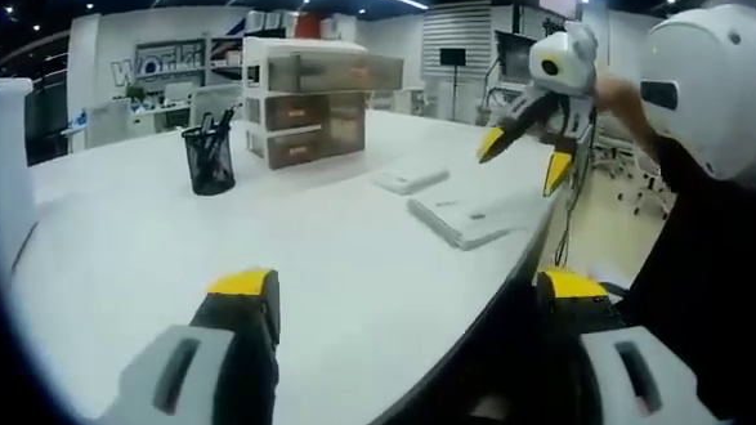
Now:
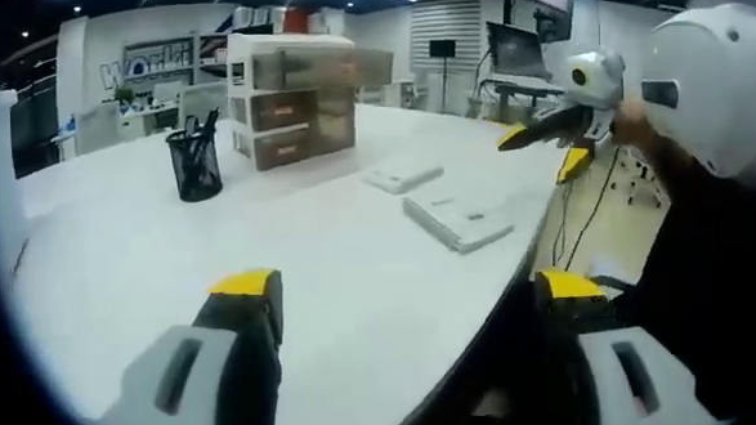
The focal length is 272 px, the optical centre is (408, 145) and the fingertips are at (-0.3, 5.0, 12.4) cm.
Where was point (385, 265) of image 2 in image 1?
[390, 260]
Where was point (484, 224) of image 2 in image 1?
[486, 223]
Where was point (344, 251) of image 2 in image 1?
[351, 247]
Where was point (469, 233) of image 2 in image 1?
[470, 231]
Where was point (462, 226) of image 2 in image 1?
[463, 224]
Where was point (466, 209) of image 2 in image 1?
[469, 209]
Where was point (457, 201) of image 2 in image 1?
[461, 203]
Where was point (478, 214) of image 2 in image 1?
[480, 214]
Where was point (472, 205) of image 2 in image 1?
[474, 206]
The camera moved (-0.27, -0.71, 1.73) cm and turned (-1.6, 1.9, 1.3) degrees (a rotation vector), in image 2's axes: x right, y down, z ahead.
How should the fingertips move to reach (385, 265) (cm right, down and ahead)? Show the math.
Same point in image 1: (390, 260)
Lens distortion: too large to triangulate
Depth by eye ≈ 23.4 cm
Right of the camera ≈ -2.1 cm
Down from the camera ≈ 11.1 cm
Offset = (right, down, depth) - fingertips = (-2.1, 11.1, 23.4) - (-0.3, 5.0, 12.4) = (-1.8, 6.1, 11.0) cm
If I closed now, would that point be between the fingertips? no
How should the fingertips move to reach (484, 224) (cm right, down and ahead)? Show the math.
Same point in image 1: (486, 223)
Lens distortion: too large to triangulate
Depth by eye ≈ 28.3 cm
Right of the camera ≈ 8.4 cm
Down from the camera ≈ 8.7 cm
Offset = (right, down, depth) - fingertips = (8.4, 8.7, 28.3) - (-0.3, 5.0, 12.4) = (8.7, 3.7, 15.9) cm
If I closed now, would that point be between the fingertips? no
